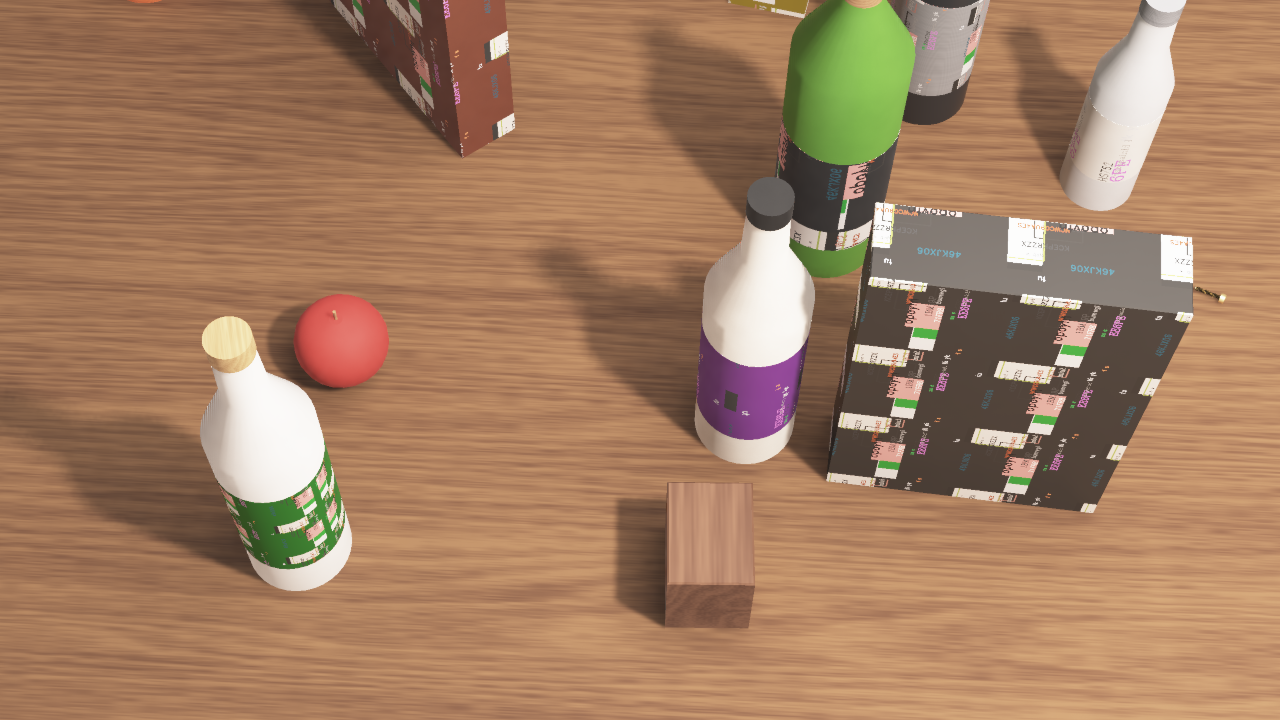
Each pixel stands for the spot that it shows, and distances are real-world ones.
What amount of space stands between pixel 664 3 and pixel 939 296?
568 mm

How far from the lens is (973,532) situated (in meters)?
1.414

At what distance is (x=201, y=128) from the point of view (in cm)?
159.0

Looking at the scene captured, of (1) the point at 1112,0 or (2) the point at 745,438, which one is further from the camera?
(1) the point at 1112,0

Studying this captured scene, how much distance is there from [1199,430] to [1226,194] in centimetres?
22.6

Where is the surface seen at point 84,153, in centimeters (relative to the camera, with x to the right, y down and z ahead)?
(-46.0, -17.1, 157.7)

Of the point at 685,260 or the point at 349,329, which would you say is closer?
the point at 349,329

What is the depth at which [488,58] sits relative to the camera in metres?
1.494

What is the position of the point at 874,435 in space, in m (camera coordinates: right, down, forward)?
(0.168, 0.054, 1.360)

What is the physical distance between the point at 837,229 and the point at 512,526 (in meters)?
0.336

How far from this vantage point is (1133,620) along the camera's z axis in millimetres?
1380

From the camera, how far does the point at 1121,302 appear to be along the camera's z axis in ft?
3.855

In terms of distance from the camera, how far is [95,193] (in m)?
1.557

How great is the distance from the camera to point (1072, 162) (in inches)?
60.37

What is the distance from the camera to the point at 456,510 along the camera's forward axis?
1419 millimetres

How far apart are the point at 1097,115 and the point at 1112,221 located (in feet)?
0.389
